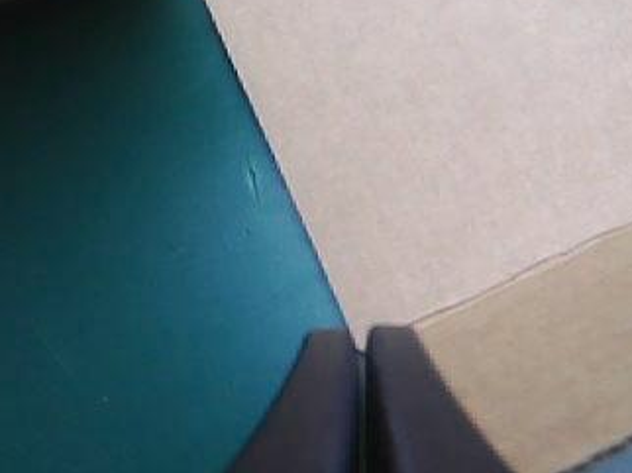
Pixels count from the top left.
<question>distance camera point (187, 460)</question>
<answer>The depth is 20.2 centimeters.</answer>
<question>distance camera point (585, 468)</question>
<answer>The depth is 19.4 centimeters.</answer>
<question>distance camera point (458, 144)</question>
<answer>The depth is 20.9 centimeters.</answer>
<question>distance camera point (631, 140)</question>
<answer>The depth is 20.6 centimeters.</answer>
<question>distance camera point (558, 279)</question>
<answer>The depth is 20.1 centimeters.</answer>
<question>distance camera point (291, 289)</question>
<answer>The depth is 20.7 centimeters.</answer>
